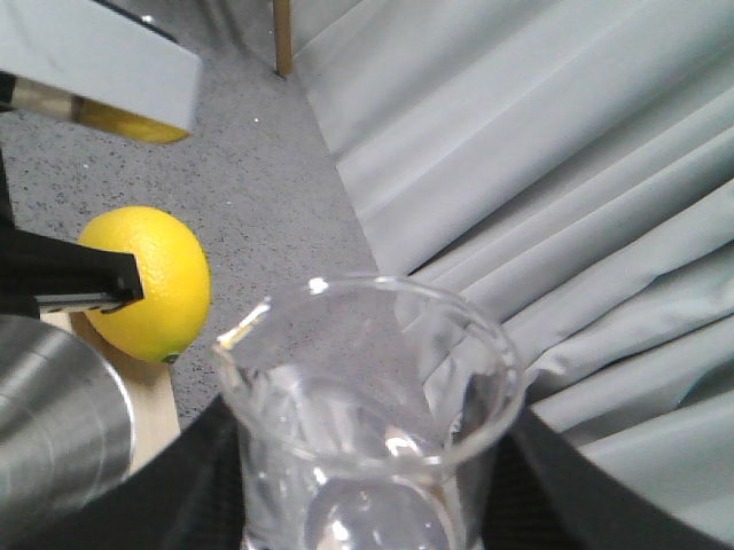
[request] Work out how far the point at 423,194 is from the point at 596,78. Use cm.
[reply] 21.2 cm
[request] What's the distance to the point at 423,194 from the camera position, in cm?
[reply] 65.1 cm
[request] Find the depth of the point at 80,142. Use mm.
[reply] 397 mm
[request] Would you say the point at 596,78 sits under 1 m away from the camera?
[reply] yes
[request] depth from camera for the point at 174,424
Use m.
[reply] 0.313 m
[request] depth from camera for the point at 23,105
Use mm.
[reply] 129 mm
